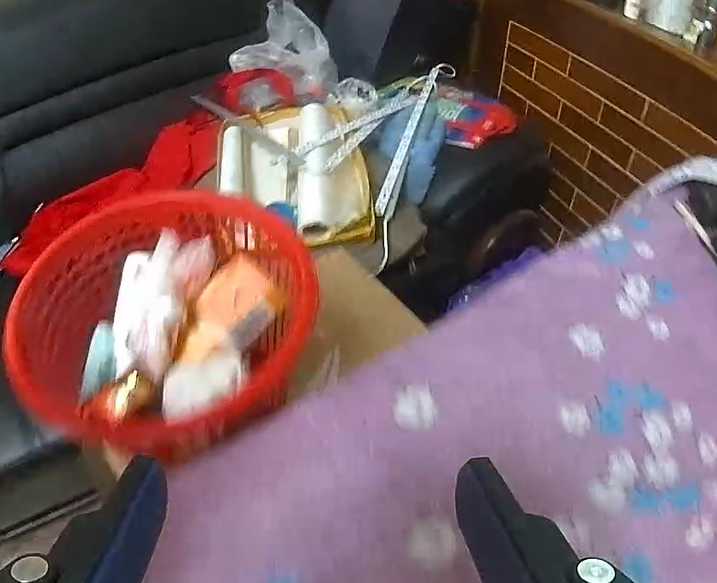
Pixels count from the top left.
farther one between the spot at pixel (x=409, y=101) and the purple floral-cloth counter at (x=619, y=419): The spot at pixel (x=409, y=101)
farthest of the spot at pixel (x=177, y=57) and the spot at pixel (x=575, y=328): The spot at pixel (x=177, y=57)
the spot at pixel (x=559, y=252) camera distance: 408 mm
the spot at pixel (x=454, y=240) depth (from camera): 985 mm
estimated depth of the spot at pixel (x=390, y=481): 268 mm
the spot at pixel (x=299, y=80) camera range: 982 mm
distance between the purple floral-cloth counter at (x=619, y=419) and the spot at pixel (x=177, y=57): 1065 mm
